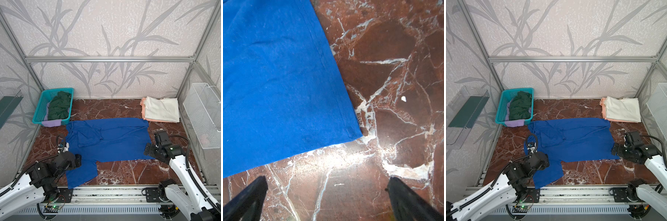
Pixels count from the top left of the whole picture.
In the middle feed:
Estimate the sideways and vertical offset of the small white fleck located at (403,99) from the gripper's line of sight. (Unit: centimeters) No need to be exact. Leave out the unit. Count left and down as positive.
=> (-10, -3)
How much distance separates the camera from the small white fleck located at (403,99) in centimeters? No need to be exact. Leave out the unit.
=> 16
